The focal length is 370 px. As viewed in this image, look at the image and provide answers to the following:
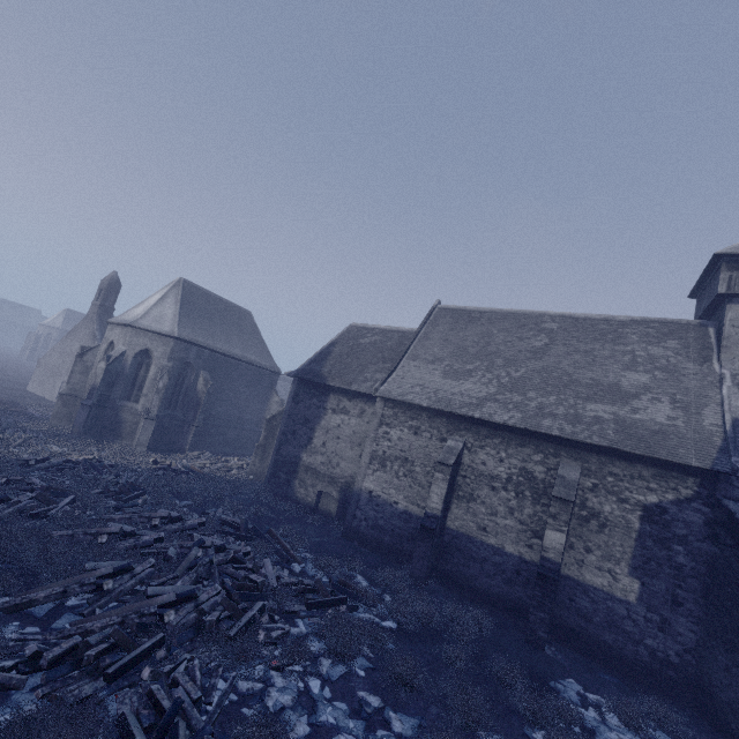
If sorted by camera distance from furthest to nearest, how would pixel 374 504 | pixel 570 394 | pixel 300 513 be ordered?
pixel 300 513
pixel 374 504
pixel 570 394

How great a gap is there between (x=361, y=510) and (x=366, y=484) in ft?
3.99

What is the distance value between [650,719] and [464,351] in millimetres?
13741

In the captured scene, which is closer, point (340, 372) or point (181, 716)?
point (181, 716)

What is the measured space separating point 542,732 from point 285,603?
6.52 metres

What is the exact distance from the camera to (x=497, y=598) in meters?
13.7

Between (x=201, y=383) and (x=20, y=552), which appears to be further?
(x=201, y=383)

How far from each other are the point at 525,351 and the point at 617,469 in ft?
21.2

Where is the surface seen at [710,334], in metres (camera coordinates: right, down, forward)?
(14.01, -1.45, 15.17)

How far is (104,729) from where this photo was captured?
17.6 ft

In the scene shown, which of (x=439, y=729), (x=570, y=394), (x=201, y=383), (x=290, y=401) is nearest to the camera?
(x=439, y=729)

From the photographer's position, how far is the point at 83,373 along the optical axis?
24281 millimetres

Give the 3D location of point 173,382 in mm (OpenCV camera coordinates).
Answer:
(-13234, 898, 24984)

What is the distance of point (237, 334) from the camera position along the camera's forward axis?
3009cm

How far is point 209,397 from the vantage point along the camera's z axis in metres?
25.9

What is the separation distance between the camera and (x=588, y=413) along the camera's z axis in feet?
46.5

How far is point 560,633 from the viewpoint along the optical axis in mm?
12570

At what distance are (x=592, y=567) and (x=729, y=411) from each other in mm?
7052

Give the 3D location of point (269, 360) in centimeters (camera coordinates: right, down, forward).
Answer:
(-869, -75, 3216)

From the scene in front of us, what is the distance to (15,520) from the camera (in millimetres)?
10453

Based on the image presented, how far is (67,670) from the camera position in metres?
6.29

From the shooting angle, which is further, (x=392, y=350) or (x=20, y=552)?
(x=392, y=350)

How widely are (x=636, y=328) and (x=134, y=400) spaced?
28.4 meters
